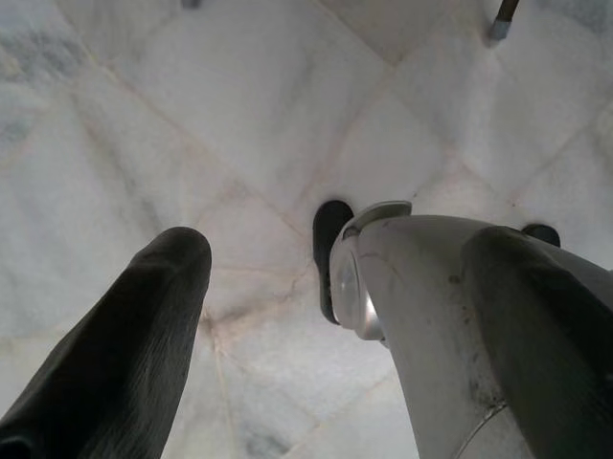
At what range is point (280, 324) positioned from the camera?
0.614m

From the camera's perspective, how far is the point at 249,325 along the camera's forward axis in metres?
0.617

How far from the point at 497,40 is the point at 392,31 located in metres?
0.155

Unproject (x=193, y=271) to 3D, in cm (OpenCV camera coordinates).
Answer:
(-2.6, 0.9, 8.7)

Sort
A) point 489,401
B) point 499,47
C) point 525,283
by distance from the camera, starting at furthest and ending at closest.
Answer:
point 499,47, point 489,401, point 525,283

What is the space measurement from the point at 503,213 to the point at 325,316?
31.5cm

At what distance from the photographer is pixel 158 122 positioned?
59.2 centimetres

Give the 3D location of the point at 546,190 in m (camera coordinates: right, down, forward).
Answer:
(0.358, -0.058, 0.588)

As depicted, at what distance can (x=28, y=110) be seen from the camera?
1.967 ft

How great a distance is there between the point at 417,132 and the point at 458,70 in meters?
0.108

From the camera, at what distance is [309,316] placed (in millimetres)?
611

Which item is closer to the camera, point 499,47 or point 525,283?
point 525,283

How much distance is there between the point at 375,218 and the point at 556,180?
0.404m

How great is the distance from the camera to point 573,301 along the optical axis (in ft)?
0.221

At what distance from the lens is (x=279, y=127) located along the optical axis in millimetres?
586

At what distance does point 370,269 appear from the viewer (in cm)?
25.1

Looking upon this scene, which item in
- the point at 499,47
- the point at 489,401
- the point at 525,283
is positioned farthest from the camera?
the point at 499,47

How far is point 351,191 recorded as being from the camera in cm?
59.3

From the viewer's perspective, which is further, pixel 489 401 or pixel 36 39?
pixel 36 39

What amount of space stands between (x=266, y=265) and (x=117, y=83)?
0.358 meters

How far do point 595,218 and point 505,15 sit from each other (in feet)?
1.077

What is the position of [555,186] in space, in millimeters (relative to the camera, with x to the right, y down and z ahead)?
(371, -64, 587)

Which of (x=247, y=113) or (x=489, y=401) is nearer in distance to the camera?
(x=489, y=401)
